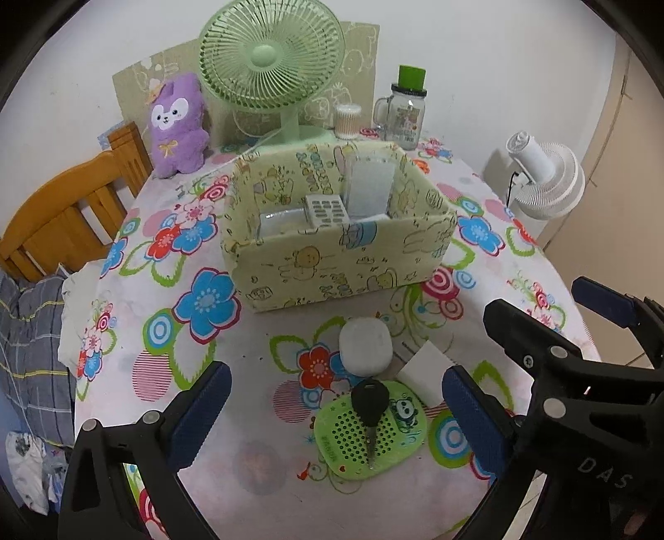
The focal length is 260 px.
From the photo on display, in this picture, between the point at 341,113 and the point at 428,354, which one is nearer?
the point at 428,354

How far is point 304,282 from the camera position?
0.22 meters

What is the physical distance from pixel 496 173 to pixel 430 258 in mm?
815

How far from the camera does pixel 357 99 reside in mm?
479

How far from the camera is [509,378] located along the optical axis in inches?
8.24

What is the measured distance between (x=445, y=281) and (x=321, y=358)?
16.7cm

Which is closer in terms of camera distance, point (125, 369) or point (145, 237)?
point (125, 369)

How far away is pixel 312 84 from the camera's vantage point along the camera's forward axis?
0.29 meters

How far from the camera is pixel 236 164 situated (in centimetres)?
23.6

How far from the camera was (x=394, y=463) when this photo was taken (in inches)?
6.61

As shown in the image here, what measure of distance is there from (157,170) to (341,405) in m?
0.55

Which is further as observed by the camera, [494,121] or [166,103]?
[494,121]

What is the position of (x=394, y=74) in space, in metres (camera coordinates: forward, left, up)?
(0.430, -0.140, 0.511)

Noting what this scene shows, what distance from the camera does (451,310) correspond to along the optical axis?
0.26m

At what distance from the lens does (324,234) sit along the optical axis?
0.17m

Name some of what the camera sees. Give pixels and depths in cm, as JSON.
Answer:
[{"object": "round white plastic case", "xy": [366, 347], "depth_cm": 21.3}, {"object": "flowered cloth", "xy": [257, 416], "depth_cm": 19.4}, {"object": "black car key", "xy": [369, 405], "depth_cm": 19.1}, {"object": "grey remote", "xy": [326, 210], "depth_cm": 28.6}, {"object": "small white square block", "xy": [428, 372], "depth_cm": 19.5}]

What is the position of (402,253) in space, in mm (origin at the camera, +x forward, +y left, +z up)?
(214, -58, 32)

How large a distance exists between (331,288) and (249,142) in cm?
46.2
